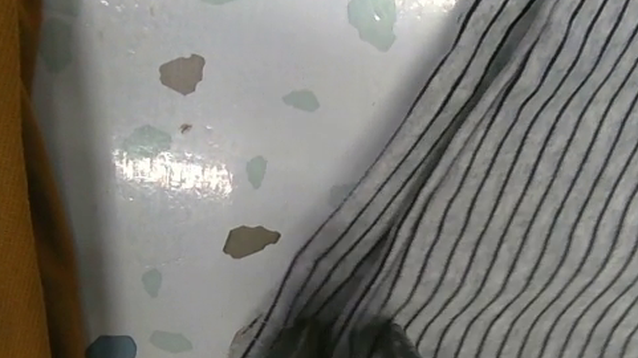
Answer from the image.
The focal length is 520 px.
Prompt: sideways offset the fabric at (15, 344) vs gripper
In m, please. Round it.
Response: 0.07m left

